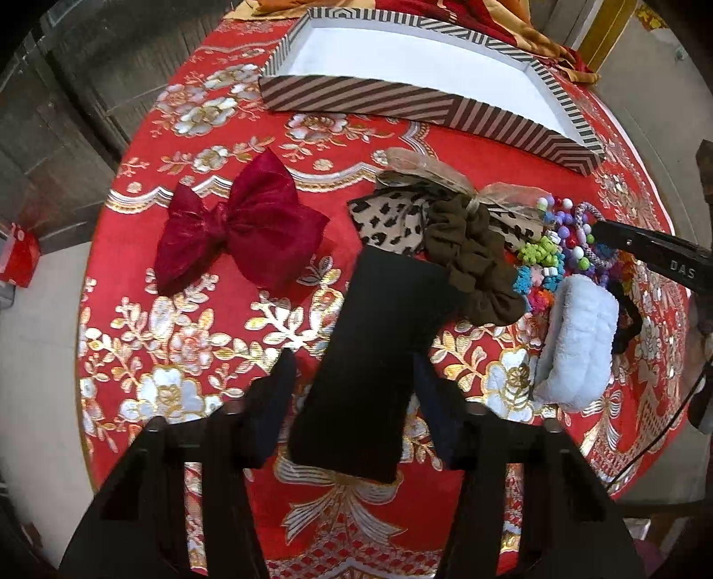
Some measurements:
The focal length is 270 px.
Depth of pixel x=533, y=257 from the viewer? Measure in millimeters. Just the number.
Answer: 141
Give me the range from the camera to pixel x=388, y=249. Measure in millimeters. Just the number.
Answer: 151
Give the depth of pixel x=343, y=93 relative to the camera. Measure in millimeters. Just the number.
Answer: 165
